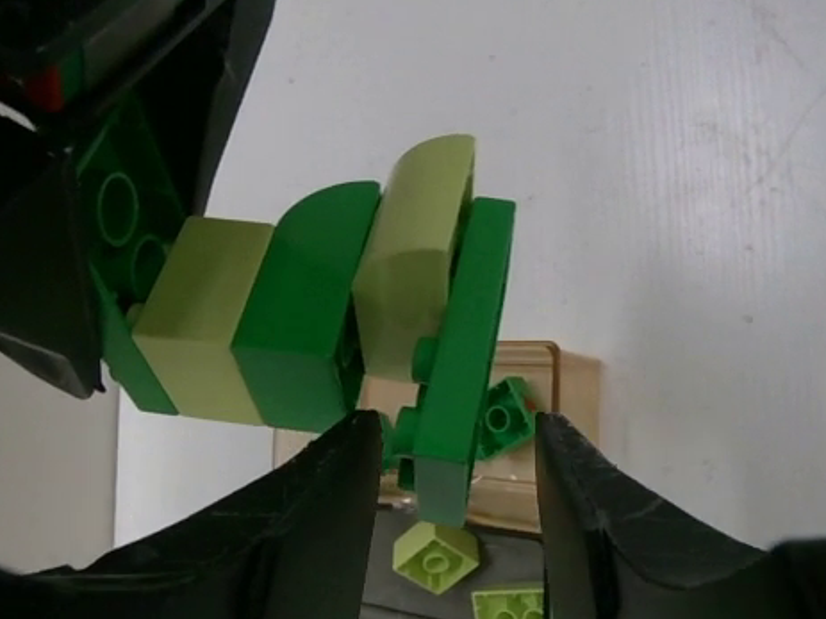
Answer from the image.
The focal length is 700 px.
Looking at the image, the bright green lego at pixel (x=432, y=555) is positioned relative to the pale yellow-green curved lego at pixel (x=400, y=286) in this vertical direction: down.
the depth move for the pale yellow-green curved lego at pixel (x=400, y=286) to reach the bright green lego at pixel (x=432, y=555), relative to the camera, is farther
